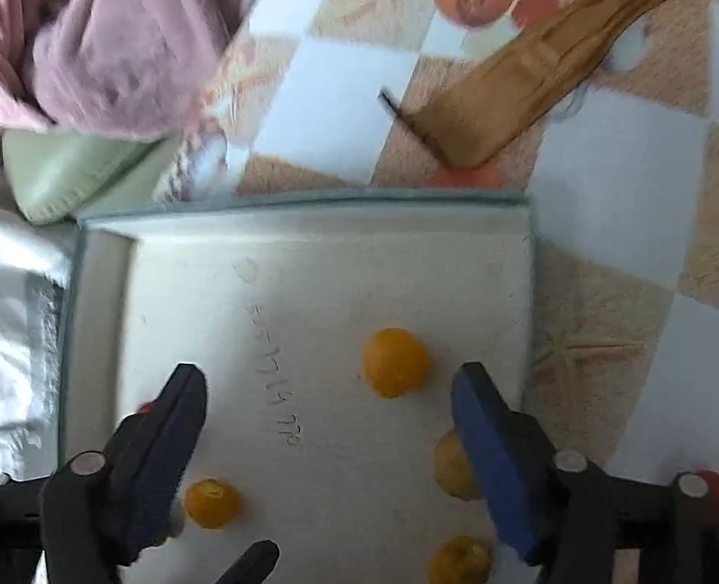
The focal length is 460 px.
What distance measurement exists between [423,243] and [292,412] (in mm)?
81

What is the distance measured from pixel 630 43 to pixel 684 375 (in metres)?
0.126

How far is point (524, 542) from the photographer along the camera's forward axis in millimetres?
68

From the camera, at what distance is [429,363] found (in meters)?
0.154

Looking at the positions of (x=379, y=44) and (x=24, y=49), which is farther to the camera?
(x=24, y=49)

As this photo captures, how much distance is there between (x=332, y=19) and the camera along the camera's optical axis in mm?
199

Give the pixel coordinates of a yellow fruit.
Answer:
(397, 361)

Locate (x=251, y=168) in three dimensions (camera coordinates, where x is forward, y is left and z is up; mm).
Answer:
(204, 50, 58)

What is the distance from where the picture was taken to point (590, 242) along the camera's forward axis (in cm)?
14.1

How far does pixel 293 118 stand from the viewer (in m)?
0.199

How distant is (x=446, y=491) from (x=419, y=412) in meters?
0.031

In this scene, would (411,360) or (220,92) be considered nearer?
(411,360)

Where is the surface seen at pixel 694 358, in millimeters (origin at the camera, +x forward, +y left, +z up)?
(120, -110, -24)

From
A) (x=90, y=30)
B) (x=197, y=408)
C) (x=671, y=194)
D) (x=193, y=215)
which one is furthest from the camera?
(x=90, y=30)

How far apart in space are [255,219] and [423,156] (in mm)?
70

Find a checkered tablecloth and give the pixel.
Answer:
(598,210)

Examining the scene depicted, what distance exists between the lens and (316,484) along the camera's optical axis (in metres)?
0.164

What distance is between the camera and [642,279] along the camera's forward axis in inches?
5.18

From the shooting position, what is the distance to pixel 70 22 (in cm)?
36.3
